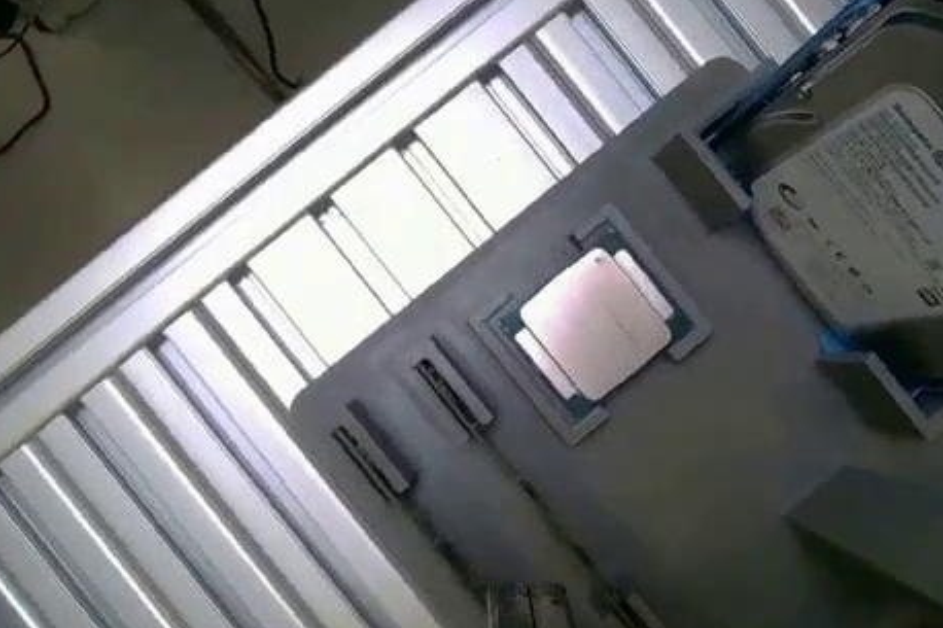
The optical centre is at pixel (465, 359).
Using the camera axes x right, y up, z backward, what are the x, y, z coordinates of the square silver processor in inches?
1.7, 0.5, -10.9
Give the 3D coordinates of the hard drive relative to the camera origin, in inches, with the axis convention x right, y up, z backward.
4.3, 1.5, -7.8
